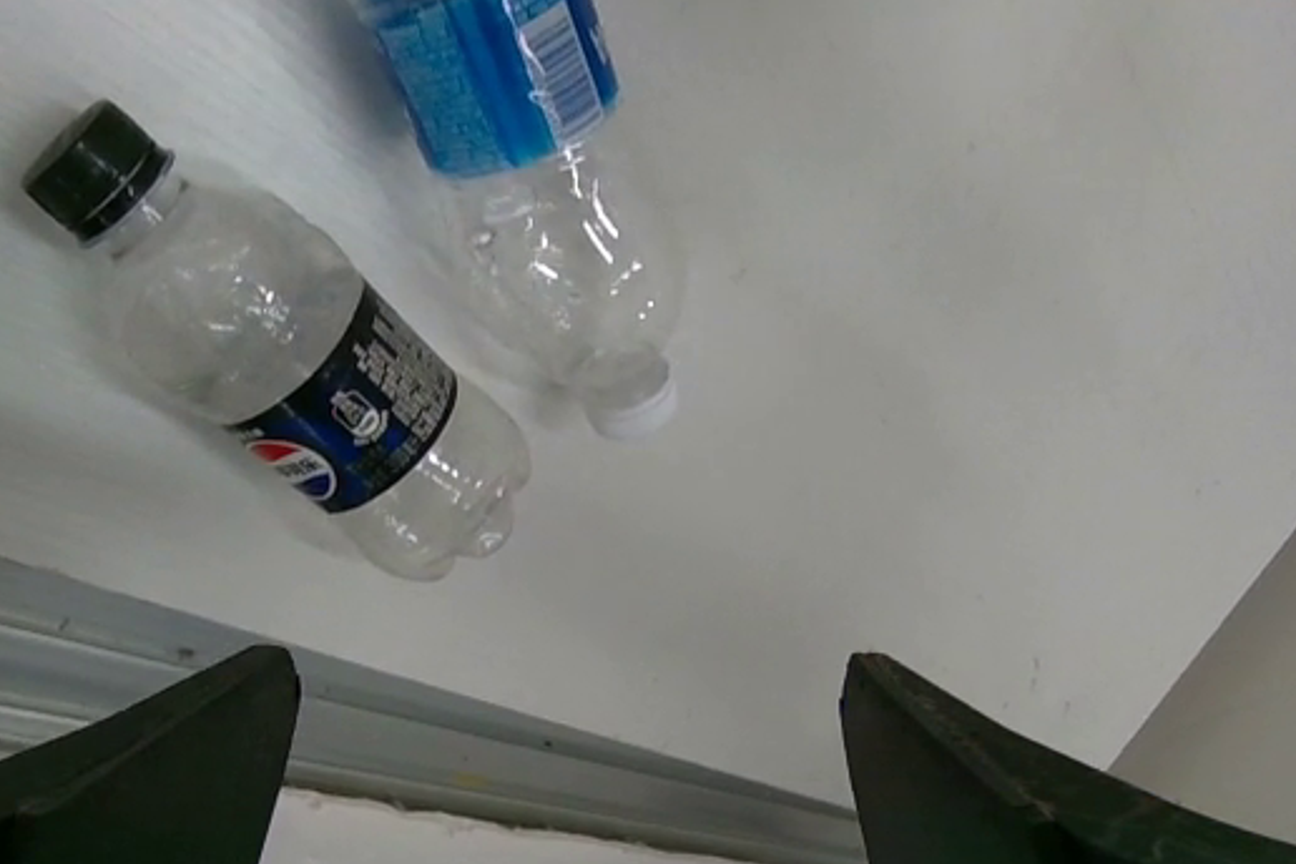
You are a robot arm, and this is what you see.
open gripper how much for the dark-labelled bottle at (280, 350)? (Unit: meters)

0.058

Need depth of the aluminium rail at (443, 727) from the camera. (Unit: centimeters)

41.4

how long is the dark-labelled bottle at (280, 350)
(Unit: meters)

0.155

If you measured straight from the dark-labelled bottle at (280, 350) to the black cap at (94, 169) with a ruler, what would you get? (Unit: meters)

0.056

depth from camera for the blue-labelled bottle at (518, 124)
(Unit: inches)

9.6

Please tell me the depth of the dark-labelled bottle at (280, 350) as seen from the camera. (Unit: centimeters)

25.0

